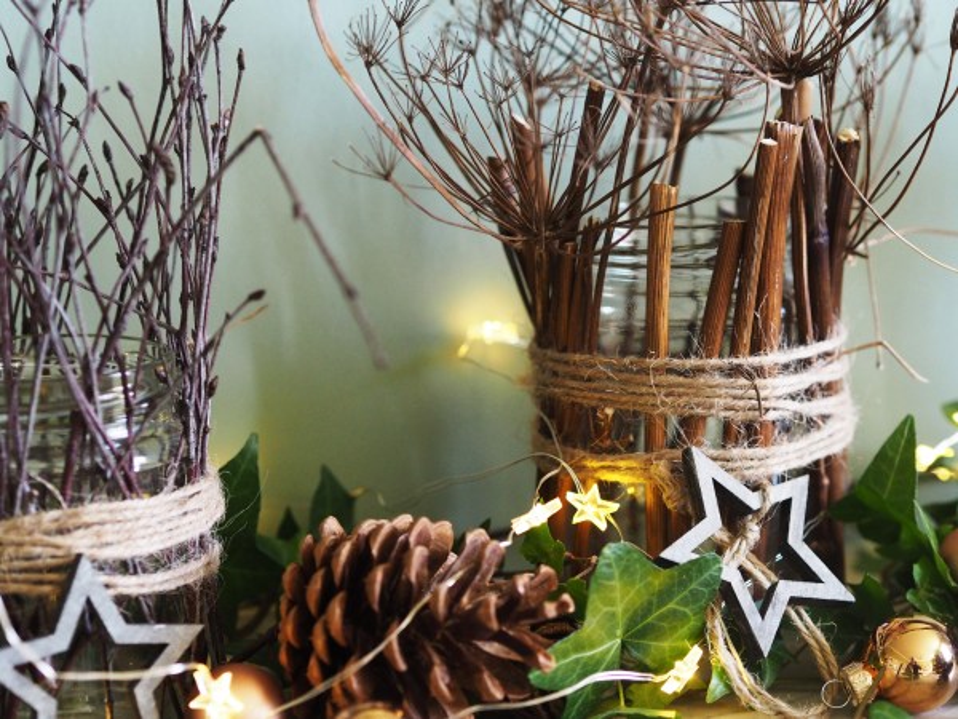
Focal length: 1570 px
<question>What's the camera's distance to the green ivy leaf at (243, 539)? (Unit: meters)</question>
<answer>0.546 m</answer>
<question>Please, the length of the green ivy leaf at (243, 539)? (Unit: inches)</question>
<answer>2.7 in</answer>
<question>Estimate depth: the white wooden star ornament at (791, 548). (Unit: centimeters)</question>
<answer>50.4 cm</answer>
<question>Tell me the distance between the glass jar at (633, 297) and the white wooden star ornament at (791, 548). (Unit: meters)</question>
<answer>0.100 m</answer>
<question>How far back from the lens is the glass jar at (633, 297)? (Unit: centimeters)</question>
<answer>53.7 cm</answer>
